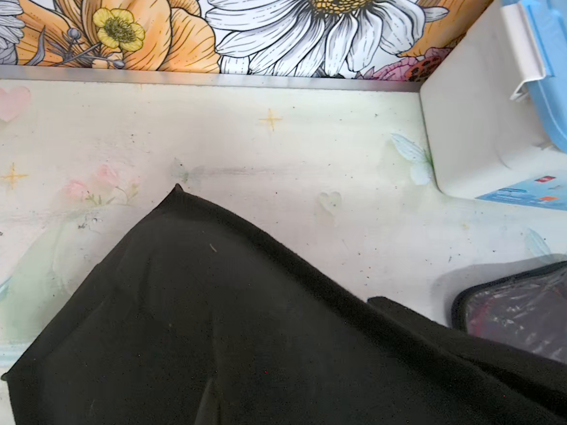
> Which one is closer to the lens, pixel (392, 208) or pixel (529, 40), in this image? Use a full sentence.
Of pixel (392, 208) and pixel (529, 40), the one in front from the camera's view is pixel (529, 40).
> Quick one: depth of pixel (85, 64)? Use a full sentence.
The distance from the camera to pixel (85, 64) comes out to 41.4 cm.
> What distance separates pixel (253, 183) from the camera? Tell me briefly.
Pixel (253, 183) appears at a camera distance of 43.2 cm.
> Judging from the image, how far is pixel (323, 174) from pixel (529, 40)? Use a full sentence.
Taking depth into account, pixel (323, 174) and pixel (529, 40) are 25.0 cm apart.
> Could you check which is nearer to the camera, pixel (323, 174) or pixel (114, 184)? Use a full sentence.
Of pixel (114, 184) and pixel (323, 174), the one nearer the lens is pixel (114, 184).
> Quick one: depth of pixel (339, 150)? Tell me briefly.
Measured from the camera, pixel (339, 150) is 49.9 cm away.
